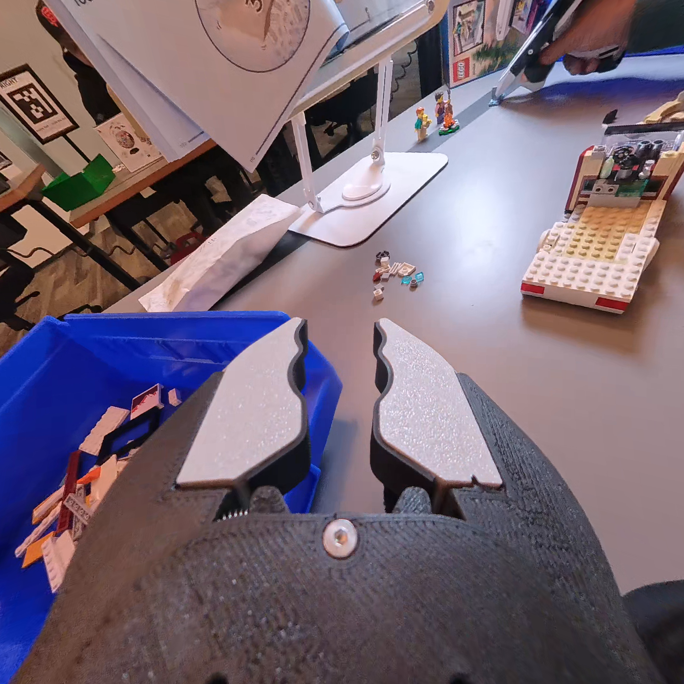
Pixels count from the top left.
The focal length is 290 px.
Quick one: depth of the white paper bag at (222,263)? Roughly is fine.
0.36 metres
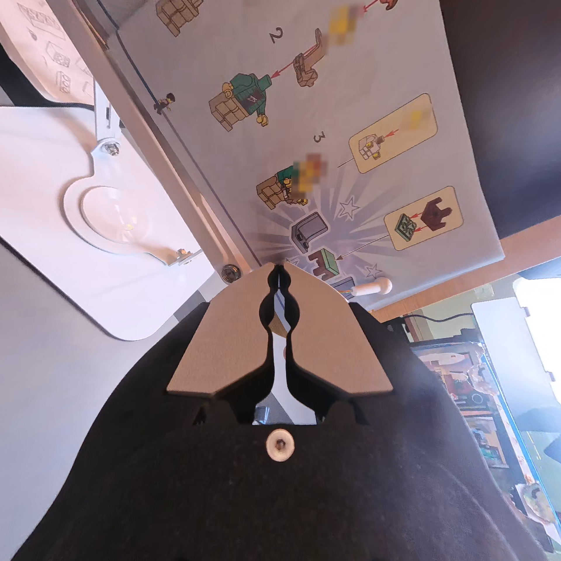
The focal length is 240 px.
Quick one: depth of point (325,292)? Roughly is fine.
0.10 metres
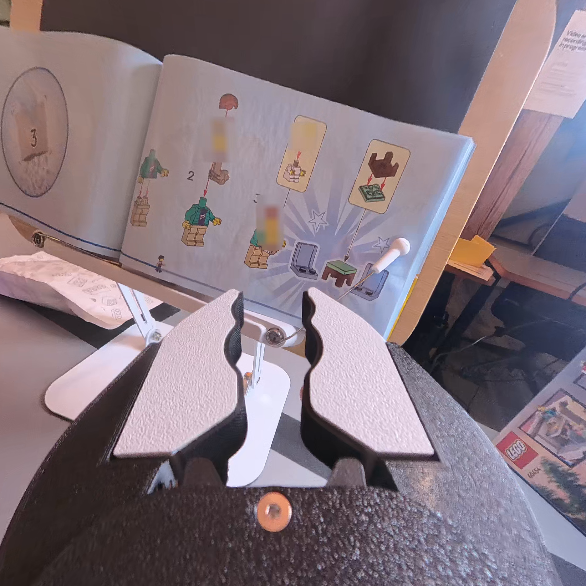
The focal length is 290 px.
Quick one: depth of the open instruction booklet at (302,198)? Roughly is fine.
0.17 metres
